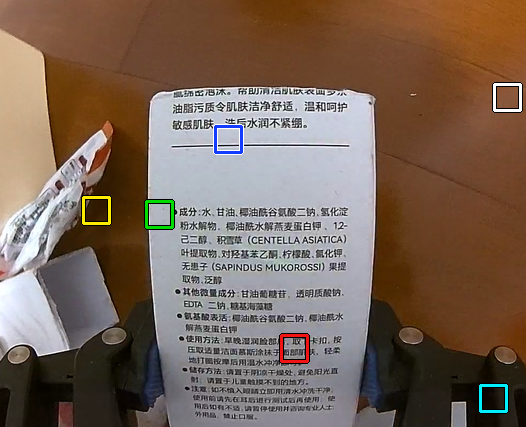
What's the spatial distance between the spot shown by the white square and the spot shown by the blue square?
Roughly 17.3 cm
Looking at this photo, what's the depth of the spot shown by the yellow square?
Roughly 22.3 cm
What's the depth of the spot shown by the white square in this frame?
Roughly 14.7 cm
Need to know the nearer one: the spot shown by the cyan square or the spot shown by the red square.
The spot shown by the cyan square
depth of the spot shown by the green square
Roughly 7.9 cm
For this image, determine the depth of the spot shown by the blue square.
Roughly 7.7 cm
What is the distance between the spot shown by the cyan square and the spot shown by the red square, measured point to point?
Roughly 5.2 cm
